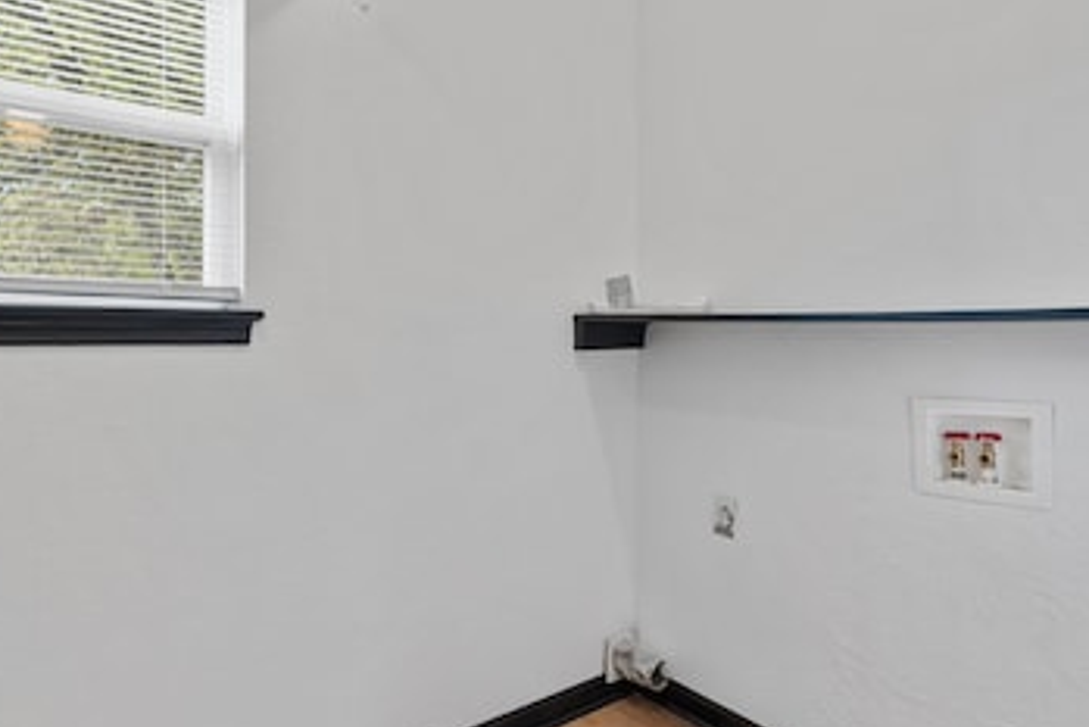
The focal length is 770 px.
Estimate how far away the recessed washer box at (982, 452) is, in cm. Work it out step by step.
Edges: (914, 452), (1053, 452)
True size ≈ 30.8 cm
Size in the image = 1053 - 914 = 139 px
Depth = focal length · true size / size in the image = 770 · 30.8 / 139 = 170.6 cm
